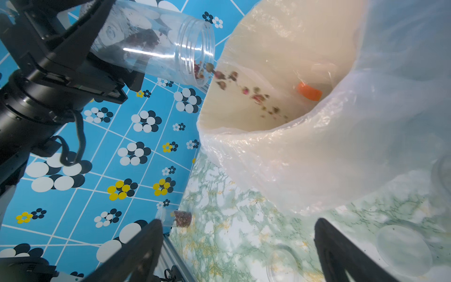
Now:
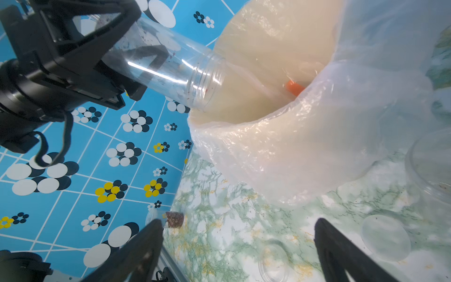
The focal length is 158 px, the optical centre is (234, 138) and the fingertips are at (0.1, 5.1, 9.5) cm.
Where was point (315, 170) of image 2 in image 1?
[331, 183]
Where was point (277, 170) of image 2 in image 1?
[291, 181]
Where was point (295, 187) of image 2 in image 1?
[309, 198]
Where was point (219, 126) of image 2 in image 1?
[229, 133]
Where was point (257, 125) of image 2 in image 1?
[271, 136]
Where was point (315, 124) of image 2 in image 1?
[334, 136]
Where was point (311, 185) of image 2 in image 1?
[325, 197]
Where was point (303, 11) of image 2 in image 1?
[317, 10]
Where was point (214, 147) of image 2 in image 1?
[224, 153]
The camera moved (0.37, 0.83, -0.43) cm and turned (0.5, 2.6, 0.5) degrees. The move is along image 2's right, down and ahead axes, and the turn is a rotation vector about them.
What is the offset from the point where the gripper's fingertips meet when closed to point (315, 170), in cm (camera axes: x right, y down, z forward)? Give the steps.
In image 1: (331, 183)
Lens distortion: small
With the camera's turn undone = (331, 183) rotated by (-0.5, -2.6, -0.5) degrees = (322, 182)
Parallax in y = 182 - 170 = 12 px
Pixels from centre = 182 - 138 = 44 px
Depth = (focal length × move down - pixels from centre × move ahead) / parallax = (158 × 0.83 - 44 × (-0.43)) / 12 = (131.14 - (-18.92)) / 12 = 150.06 / 12 = 12.5 cm
Right of the camera = (x - centre x) × depth / focal length = (315 - 234) × 12.5 / 158 = 6.4 cm
Down from the camera = (y - centre y) × depth / focal length = (170 - 138) × 12.5 / 158 = 2.5 cm
From the fingertips = (right, down, depth) - fingertips = (6.4, 2.5, 12.5) - (0.1, 5.1, 9.5) = (6.3, -2.6, 3.0) cm
Between the fingers? no
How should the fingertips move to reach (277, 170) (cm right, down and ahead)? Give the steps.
In image 1: (291, 181)
Lens distortion: small
With the camera's turn undone = (291, 181) rotated by (-0.5, -2.6, -0.5) degrees = (284, 181)
Parallax in y = 181 - 170 = 11 px
Pixels from centre = 181 - 138 = 43 px
Depth = (focal length × move down - pixels from centre × move ahead) / parallax = (158 × 0.83 - 43 × (-0.43)) / 11 = (131.14 - (-18.49)) / 11 = 149.63 / 11 = 13.6 cm
Right of the camera = (x - centre x) × depth / focal length = (277 - 234) × 13.6 / 158 = 3.7 cm
Down from the camera = (y - centre y) × depth / focal length = (170 - 138) × 13.6 / 158 = 2.8 cm
From the fingertips = (right, down, depth) - fingertips = (3.7, 2.8, 13.6) - (0.1, 5.1, 9.5) = (3.6, -2.3, 4.1) cm
Between the fingers? no
